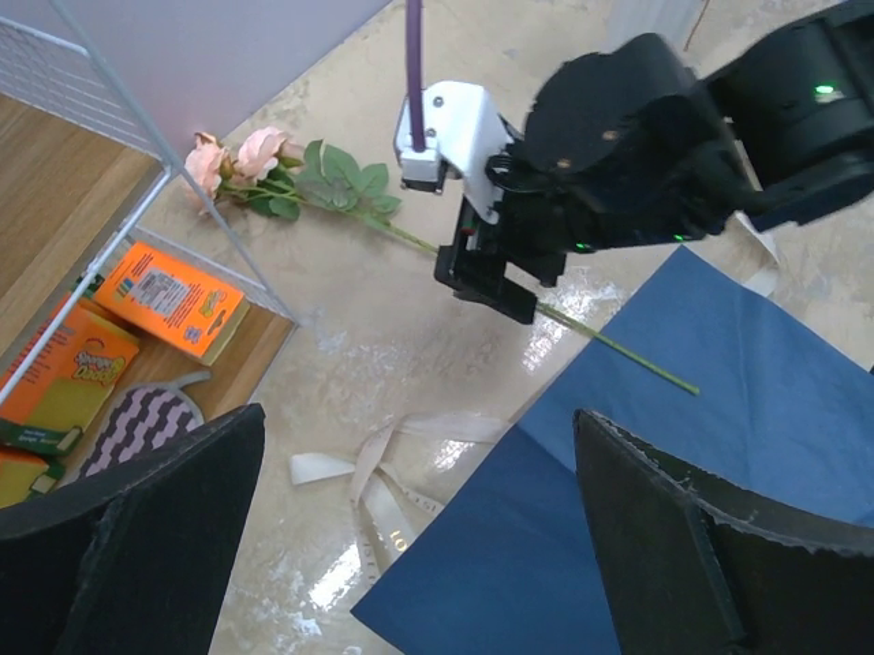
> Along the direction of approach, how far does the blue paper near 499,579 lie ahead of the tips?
1.3 cm
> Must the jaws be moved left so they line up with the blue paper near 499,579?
no
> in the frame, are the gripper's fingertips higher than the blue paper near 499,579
yes
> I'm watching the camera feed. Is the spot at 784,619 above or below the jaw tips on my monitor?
below
